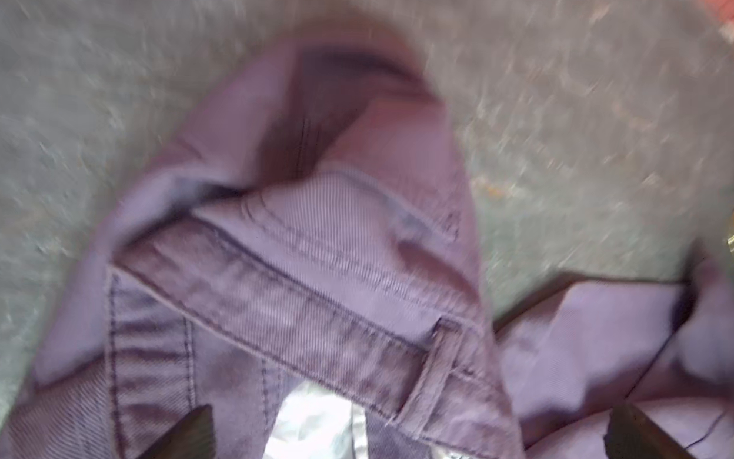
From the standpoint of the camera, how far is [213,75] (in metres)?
0.228

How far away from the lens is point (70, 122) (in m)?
0.214

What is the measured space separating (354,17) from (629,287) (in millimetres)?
299

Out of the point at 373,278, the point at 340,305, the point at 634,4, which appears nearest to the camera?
the point at 373,278

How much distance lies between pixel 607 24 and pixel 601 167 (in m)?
0.110

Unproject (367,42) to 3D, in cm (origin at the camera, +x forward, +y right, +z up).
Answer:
(24.6, 0.2, 11.1)

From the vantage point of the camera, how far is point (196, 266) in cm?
18.6

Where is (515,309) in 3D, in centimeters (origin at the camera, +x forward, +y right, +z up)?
(29.3, 11.4, -5.6)

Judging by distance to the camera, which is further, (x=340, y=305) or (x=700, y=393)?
(x=700, y=393)

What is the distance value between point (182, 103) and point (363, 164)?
0.117 meters

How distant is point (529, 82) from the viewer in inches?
10.98

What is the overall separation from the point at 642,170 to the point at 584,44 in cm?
11.4

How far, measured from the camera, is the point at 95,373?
0.196m

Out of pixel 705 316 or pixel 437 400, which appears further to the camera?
pixel 705 316

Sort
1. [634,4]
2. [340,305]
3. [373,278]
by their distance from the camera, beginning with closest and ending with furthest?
[373,278]
[340,305]
[634,4]

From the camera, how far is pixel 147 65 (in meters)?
0.220

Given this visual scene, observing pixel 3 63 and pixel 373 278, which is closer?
pixel 373 278

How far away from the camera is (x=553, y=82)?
28.4cm

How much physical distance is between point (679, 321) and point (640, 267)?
7.0cm

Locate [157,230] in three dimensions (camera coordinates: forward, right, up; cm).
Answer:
(19.2, -9.2, 0.0)

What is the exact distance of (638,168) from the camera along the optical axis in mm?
313

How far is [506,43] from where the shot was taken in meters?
0.272

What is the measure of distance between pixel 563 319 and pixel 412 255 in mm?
185
